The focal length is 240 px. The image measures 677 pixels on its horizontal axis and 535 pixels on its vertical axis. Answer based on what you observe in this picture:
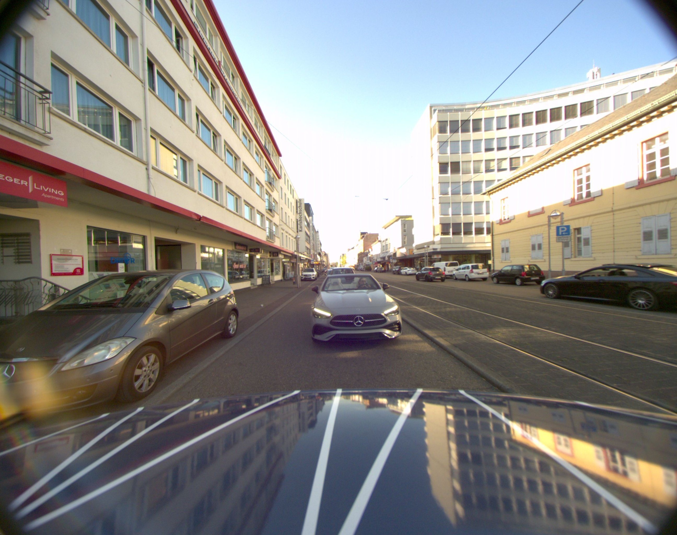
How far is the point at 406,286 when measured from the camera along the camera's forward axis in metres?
17.2

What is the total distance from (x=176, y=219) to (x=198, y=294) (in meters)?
4.66

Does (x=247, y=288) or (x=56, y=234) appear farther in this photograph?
(x=247, y=288)

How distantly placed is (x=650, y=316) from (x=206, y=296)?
39.8 ft

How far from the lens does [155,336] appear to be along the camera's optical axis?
313 centimetres

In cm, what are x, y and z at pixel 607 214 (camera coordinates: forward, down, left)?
(1430, -334, -1608)

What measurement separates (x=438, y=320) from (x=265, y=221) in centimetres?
2005

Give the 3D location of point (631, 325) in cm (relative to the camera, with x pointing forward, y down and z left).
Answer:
(581, 135, -714)

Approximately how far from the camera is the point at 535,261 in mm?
19496

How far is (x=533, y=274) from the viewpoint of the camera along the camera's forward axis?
618 inches

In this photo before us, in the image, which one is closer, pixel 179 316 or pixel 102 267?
pixel 179 316

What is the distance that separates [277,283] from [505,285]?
2112cm

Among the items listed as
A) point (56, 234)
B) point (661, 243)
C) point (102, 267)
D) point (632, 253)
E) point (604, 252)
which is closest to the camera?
point (56, 234)

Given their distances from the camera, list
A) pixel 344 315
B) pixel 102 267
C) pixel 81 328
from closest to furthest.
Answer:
1. pixel 81 328
2. pixel 344 315
3. pixel 102 267

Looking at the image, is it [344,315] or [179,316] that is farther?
[344,315]

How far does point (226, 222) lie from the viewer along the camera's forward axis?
1453 cm

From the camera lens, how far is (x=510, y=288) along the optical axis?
53.0ft

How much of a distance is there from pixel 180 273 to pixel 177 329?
10300mm

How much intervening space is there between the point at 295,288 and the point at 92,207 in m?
14.8

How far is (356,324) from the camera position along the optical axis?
4.19 meters

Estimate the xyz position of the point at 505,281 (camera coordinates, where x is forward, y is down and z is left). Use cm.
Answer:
(1765, 84, -1228)

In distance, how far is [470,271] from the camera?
21.6 m

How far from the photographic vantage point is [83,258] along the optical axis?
6.14 metres
